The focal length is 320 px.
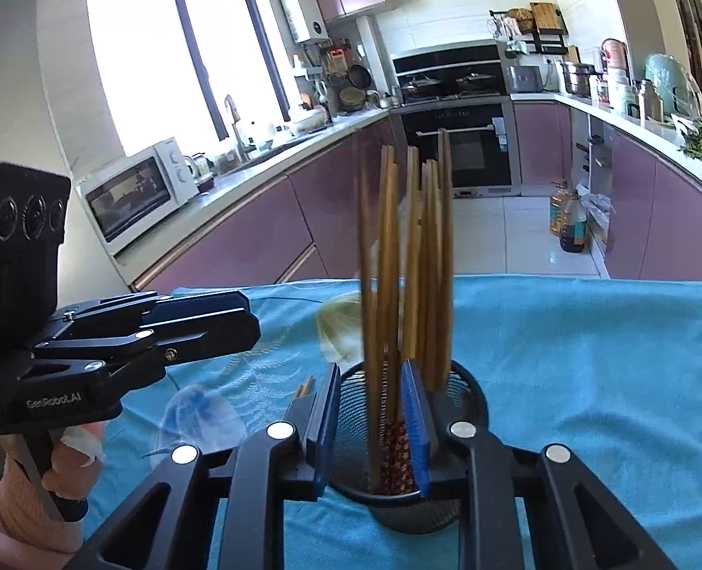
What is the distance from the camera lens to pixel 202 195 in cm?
102.3

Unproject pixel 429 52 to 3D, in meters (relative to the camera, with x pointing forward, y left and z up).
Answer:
(1.995, -0.602, 1.890)

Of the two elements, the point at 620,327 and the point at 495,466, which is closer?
the point at 495,466

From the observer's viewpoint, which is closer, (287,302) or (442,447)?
(442,447)

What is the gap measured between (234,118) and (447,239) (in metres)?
1.493

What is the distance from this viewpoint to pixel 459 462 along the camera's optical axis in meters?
0.068

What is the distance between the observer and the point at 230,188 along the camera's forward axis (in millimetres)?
926

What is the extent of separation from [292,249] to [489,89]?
1.899 meters

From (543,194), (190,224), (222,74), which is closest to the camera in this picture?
(190,224)

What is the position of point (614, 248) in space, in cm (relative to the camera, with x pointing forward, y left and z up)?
(99.4, -111.0, 16.6)

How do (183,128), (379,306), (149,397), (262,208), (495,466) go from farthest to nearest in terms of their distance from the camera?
1. (183,128)
2. (262,208)
3. (149,397)
4. (379,306)
5. (495,466)

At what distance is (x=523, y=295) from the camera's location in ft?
0.941

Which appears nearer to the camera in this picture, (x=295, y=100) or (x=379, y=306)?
(x=379, y=306)

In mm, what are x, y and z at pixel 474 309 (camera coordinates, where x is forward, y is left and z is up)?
(299, -123, -25)

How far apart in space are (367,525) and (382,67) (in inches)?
116.65

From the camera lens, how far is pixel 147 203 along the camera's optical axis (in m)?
0.824

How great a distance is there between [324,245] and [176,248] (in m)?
0.738

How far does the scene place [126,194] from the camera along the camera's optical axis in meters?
0.755

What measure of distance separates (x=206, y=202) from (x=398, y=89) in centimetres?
211.0

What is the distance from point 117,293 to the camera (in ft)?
1.666

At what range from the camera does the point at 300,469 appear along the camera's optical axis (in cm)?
6.8

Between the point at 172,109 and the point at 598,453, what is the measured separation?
6.304 ft

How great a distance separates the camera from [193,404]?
1.024 feet
